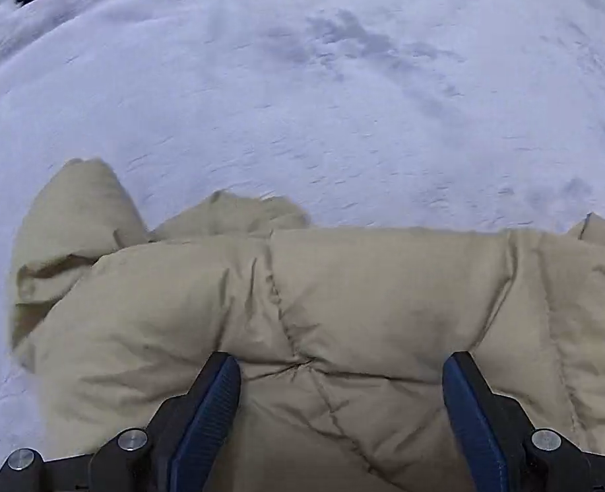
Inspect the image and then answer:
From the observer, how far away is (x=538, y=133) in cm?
29.0

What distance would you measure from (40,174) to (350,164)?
0.725 feet

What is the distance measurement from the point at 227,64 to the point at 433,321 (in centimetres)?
26.2

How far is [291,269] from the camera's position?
0.14 m

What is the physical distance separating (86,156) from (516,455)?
29.2 centimetres

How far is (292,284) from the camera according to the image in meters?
0.14

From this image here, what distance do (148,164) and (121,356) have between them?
0.547 ft

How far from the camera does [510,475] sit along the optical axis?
62 mm

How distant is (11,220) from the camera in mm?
232

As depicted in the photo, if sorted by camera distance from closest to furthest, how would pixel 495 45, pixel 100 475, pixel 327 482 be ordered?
pixel 100 475 → pixel 327 482 → pixel 495 45

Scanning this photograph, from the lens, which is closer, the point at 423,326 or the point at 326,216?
the point at 423,326

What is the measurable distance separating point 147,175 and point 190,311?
0.15m

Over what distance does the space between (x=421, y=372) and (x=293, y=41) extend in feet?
0.97

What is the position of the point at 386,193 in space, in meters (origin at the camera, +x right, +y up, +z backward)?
(0.053, 0.033, -0.254)

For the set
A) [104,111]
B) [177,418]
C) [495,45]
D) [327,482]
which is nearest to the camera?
[177,418]

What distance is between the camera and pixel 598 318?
0.14 meters

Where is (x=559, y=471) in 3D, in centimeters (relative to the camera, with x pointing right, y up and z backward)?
(4.8, -4.3, -5.8)

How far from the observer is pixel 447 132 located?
0.28 meters

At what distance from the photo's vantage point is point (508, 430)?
7.5cm

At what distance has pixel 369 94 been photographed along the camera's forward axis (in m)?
0.30

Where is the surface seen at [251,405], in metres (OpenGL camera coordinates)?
(-0.018, -0.053, -0.129)

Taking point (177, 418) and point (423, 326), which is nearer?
point (177, 418)

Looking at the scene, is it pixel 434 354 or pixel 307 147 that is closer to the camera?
pixel 434 354
